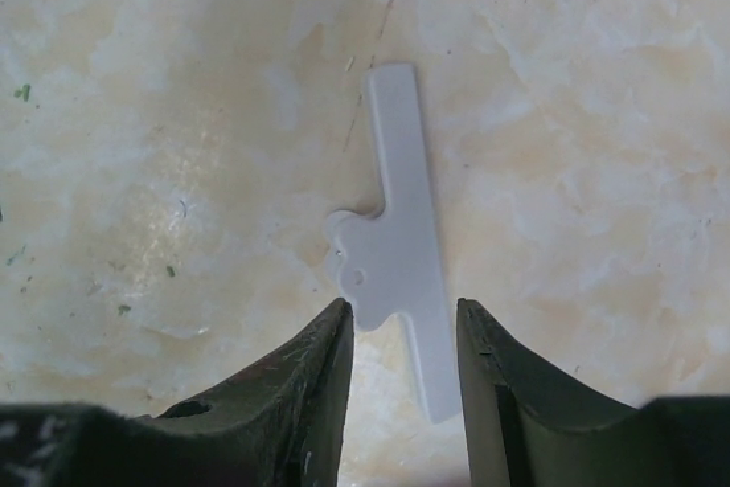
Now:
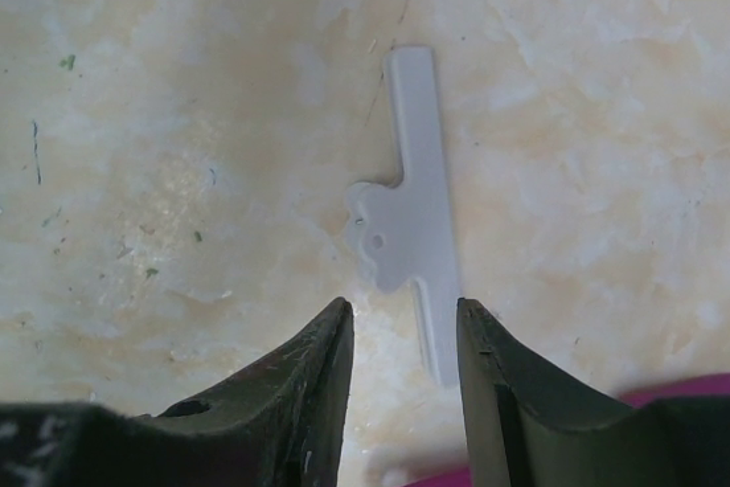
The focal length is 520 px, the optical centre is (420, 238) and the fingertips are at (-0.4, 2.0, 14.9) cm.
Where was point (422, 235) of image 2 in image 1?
[407, 267]
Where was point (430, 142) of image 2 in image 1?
[414, 167]
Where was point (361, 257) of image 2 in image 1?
[341, 293]
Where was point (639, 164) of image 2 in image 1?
[644, 182]
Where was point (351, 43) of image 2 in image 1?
[326, 61]
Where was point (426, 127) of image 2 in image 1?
[409, 151]
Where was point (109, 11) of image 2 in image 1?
[63, 36]
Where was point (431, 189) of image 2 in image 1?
[416, 218]
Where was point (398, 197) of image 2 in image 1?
[379, 228]
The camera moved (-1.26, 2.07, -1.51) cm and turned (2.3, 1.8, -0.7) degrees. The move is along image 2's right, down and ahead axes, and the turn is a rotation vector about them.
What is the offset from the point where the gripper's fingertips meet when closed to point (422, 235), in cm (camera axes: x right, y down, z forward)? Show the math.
Same point in image 1: (407, 267)
Lens distortion: small
Corrected for the turn = (407, 267) rotated by (-2.3, -1.8, 0.7) degrees = (390, 288)
Shift in y = 288 - 235 = 53 px
Pixels from centre = 288 - 238 = 50 px
Depth = (focal length * move down - pixels from centre * move ahead) / shift = (520 * 2.07 - 50 * (-1.51)) / 53 = (1076.4 - (-75.5)) / 53 = 1151.9 / 53 = 21.7 cm
Right of the camera = (x - centre x) * depth / focal length = (422 - 420) * 21.7 / 520 = 0.1 cm
Down from the camera = (y - centre y) * depth / focal length = (235 - 238) * 21.7 / 520 = -0.1 cm
From the fingertips = (right, down, depth) - fingertips = (0.1, -0.1, 21.7) - (-0.4, 2.0, 14.9) = (0.5, -2.1, 6.8) cm
Between the fingers? no
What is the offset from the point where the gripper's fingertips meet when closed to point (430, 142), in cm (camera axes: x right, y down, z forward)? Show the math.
Same point in image 1: (414, 167)
Lens distortion: small
Corrected for the turn = (414, 167) rotated by (-2.3, -1.8, 0.7) degrees = (398, 188)
Shift in y = 188 - 142 = 46 px
Pixels from centre = 188 - 238 = -50 px
Depth = (focal length * move down - pixels from centre * move ahead) / shift = (520 * 2.07 - (-50) * (-1.51)) / 46 = (1076.4 - 75.5) / 46 = 1000.9 / 46 = 21.8 cm
Right of the camera = (x - centre x) * depth / focal length = (430 - 420) * 21.8 / 520 = 0.4 cm
Down from the camera = (y - centre y) * depth / focal length = (142 - 238) * 21.8 / 520 = -4.0 cm
From the fingertips = (right, down, depth) - fingertips = (0.4, -4.0, 21.8) - (-0.4, 2.0, 14.9) = (0.8, -6.0, 6.9) cm
Between the fingers? no
